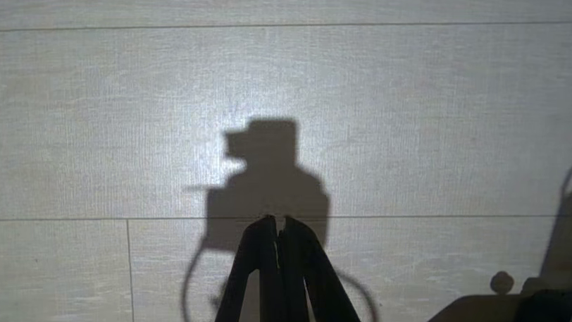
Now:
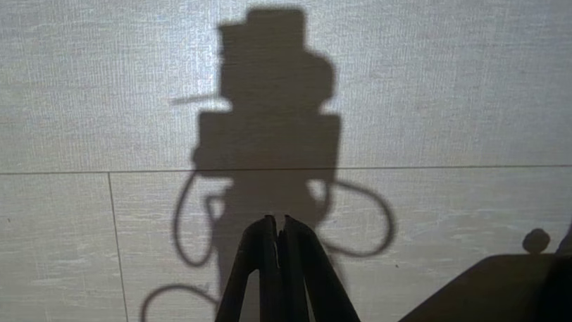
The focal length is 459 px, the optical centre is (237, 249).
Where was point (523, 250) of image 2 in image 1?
[491, 291]
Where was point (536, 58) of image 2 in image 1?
[482, 128]
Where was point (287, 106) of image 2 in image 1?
[280, 165]
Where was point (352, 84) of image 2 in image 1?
[334, 147]
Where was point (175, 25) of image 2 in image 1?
[189, 100]
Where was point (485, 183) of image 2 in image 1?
[451, 231]
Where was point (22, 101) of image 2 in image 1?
[59, 158]
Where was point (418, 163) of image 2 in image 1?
[393, 213]
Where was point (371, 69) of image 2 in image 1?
[349, 135]
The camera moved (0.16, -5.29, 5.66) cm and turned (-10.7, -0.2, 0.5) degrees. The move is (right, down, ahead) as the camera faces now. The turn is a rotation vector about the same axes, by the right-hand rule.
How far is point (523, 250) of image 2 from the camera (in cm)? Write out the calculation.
Match in image 1: (491, 291)
Lens distortion: small
With the camera's turn undone = (491, 291) rotated by (10.7, 0.2, -0.5) degrees = (493, 203)
Parallax in y = 203 − 250 = -47 px
Pixels from centre = 203 − 249 = -46 px
Depth = (focal length × move down − pixels from centre × move ahead) ÷ parallax = (459 × (-5.29) − (-46) × 5.66) ÷ (-47) = (-2428.11 − (-260.36)) ÷ (-47) = -2167.75 ÷ (-47) = 46.1 cm
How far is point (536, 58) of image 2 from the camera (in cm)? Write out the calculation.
Match in image 1: (482, 128)
Lens distortion: small
With the camera's turn undone = (482, 128) rotated by (10.7, 0.2, -0.5) degrees = (500, 28)
Parallax in x = 500 − 536 = -36 px
Pixels from centre = 500 − 237 = 263 px
Depth = (focal length × move right − pixels from centre × move ahead) ÷ parallax = (459 × 0.16 − 263 × 5.66) ÷ (-36) = (73.44 − 1488.58) ÷ (-36) = -1415.14 ÷ (-36) = 39.3 cm
